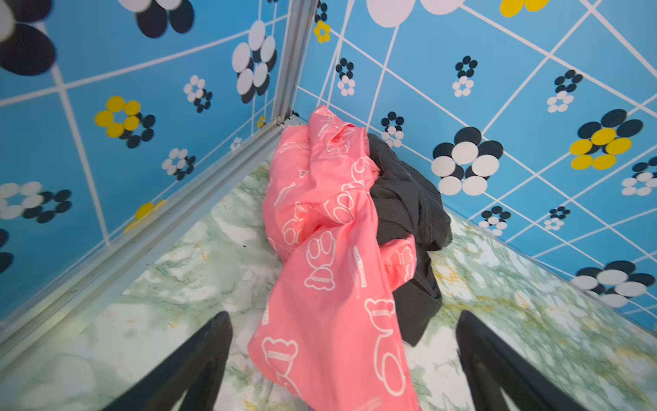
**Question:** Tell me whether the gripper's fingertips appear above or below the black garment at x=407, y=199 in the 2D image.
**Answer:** below

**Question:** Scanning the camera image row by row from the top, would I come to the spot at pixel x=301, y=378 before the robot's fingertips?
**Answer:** no

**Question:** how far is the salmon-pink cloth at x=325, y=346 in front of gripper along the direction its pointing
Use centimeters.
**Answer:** 5.7 cm

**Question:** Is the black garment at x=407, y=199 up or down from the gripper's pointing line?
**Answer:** down

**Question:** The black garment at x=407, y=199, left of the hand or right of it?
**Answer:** right

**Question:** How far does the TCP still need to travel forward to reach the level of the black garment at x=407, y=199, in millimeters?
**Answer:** 226 mm

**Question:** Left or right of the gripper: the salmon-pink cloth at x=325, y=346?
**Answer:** left

